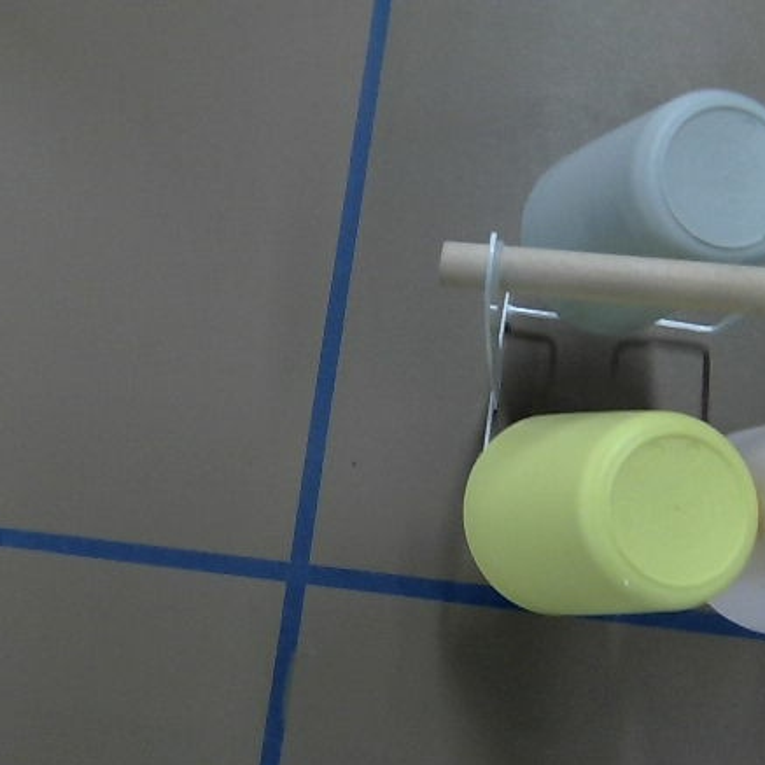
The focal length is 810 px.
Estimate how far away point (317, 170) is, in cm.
44.1
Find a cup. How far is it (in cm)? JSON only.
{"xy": [608, 512], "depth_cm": 22.7}
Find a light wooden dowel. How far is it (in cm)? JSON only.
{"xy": [564, 275], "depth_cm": 23.0}
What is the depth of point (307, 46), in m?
0.458
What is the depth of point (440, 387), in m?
0.407
